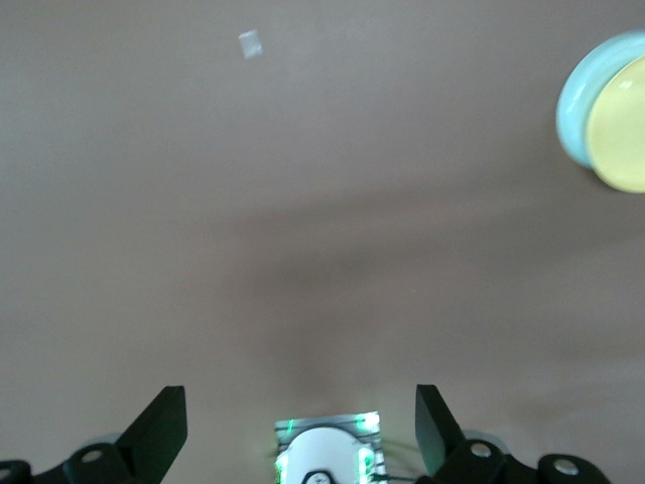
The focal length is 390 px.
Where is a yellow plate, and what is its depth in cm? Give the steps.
Location: (617, 116)
Opposite edges: (615, 76), (615, 188)
Span in pixels = 188 − 76 = 112 px
Real span ≈ 15.6 cm
Distance from the camera = focal length × real span / span in pixels = 390 × 15.6 / 112 = 54.3 cm
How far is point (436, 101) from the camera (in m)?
0.544
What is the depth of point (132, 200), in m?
0.604
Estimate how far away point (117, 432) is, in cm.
77.1
